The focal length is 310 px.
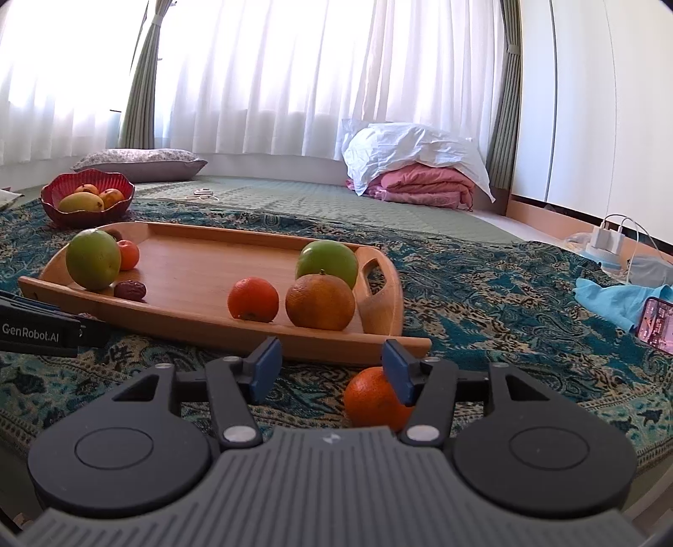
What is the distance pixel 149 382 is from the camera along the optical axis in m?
0.076

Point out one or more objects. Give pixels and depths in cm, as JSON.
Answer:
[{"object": "tangerine", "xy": [372, 398], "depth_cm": 13.1}]

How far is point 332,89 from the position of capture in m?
1.582

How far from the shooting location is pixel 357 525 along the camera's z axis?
0.113 feet

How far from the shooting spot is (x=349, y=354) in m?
0.210

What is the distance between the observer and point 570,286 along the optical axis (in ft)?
1.444

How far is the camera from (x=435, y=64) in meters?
1.528

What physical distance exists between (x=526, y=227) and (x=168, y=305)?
1532mm

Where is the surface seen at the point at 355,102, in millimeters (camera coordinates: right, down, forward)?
(129, -943, 1604)

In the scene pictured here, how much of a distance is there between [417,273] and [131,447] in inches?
15.86

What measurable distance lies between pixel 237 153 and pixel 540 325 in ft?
5.798

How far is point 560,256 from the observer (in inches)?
25.25

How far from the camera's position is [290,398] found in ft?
0.586

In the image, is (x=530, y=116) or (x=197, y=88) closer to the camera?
(x=530, y=116)

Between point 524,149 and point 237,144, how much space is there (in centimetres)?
163.9

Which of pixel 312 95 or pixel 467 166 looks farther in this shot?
pixel 312 95

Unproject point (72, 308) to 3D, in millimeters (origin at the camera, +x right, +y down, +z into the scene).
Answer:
(-222, 34, 198)

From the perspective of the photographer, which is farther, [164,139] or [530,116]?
[164,139]
